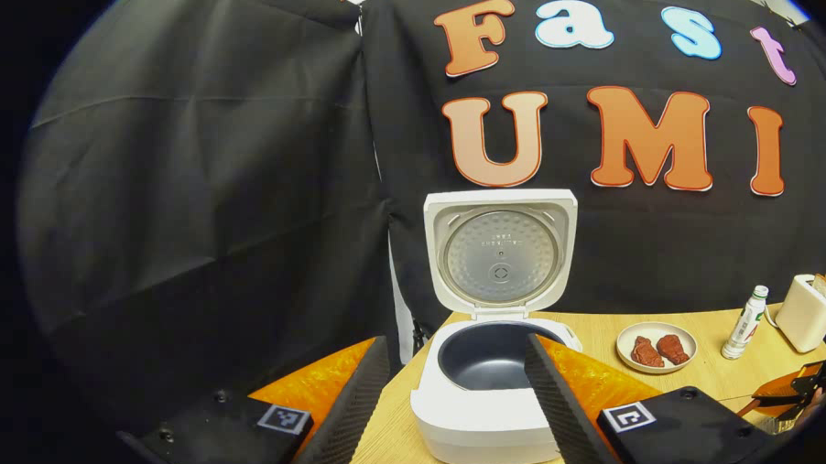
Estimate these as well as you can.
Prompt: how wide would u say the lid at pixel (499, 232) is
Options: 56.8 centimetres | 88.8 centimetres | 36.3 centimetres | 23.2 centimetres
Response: 23.2 centimetres

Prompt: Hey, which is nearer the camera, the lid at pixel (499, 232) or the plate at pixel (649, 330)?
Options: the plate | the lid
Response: the lid

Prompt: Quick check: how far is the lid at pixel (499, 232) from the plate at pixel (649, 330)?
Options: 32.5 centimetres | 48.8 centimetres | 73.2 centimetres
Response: 48.8 centimetres

